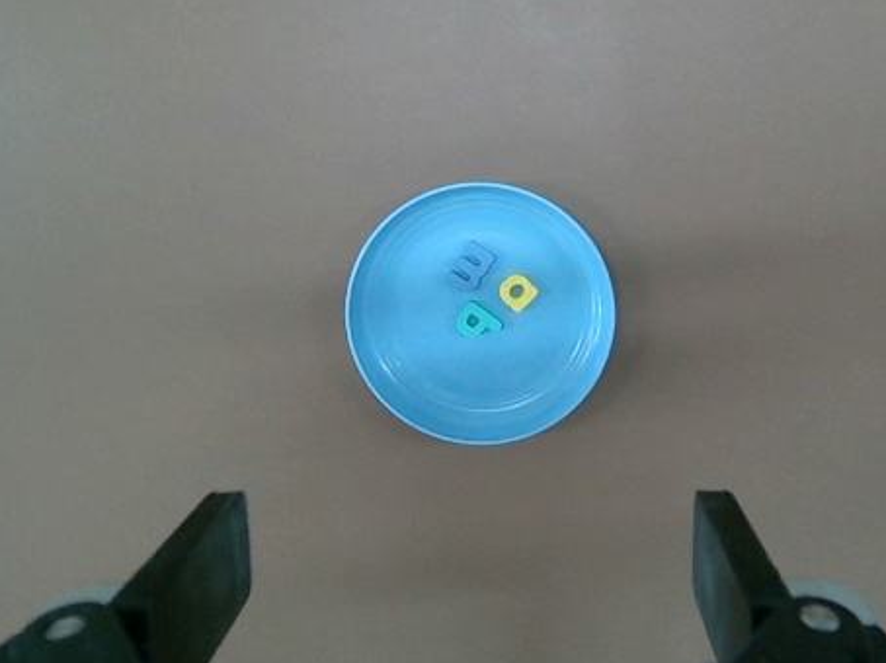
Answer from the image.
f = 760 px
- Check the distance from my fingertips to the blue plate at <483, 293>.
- approx. 16.0 in
